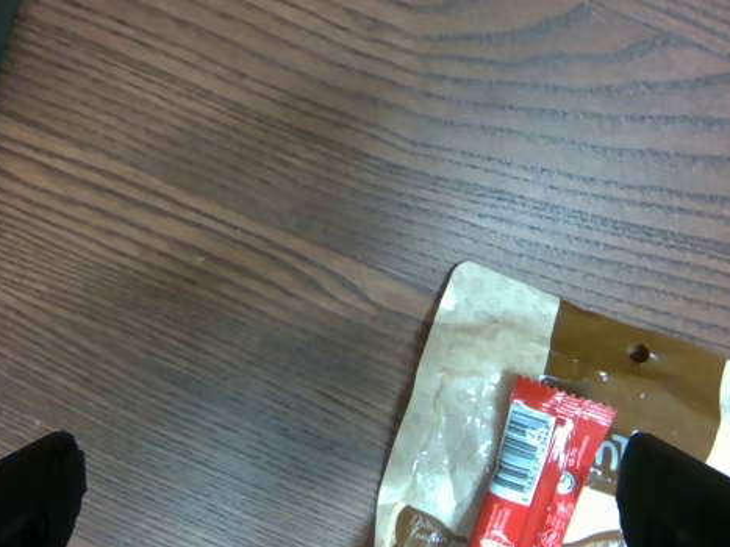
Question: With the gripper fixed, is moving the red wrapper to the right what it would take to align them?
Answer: No.

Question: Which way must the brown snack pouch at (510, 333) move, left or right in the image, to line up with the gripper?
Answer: Left.

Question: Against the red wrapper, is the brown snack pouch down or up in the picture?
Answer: Up.

